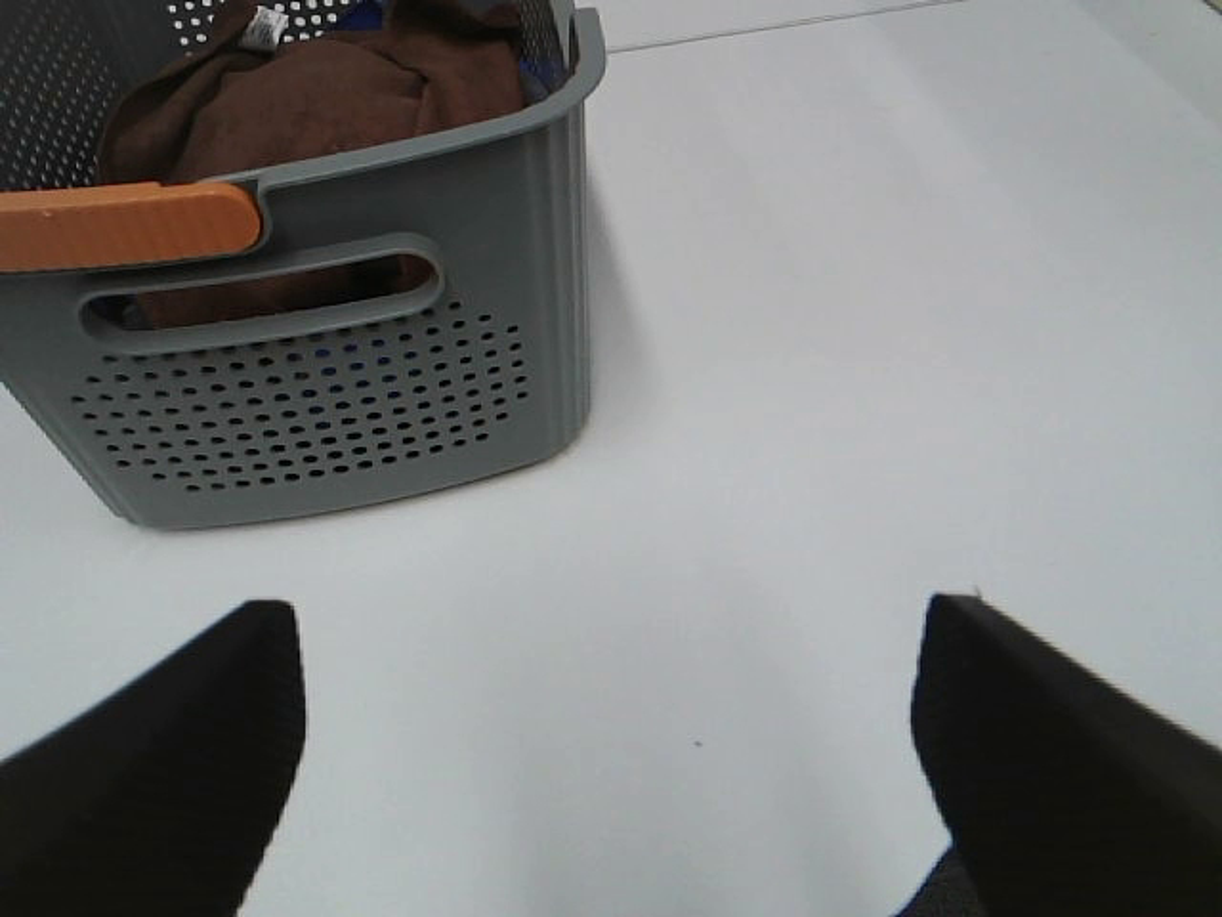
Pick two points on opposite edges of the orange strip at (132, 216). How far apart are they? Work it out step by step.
Actual span ≈ 2.5 cm
Edge pixels: (130, 185), (136, 267)
Span in pixels = sqrt((136 - 130)^2 + (267 - 185)^2) = 82 px
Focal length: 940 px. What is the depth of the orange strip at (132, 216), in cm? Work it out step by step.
Distance = focal length * actual span / span in pixels = 940 * 2.5 / 82 = 28.7 cm
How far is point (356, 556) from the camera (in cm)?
42.4
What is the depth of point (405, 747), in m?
0.368
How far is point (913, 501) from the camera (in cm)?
43.7
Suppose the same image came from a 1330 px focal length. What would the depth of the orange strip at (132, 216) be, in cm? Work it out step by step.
Distance = focal length * actual span / span in pixels = 1330 * 2.5 / 82 = 40.5 cm
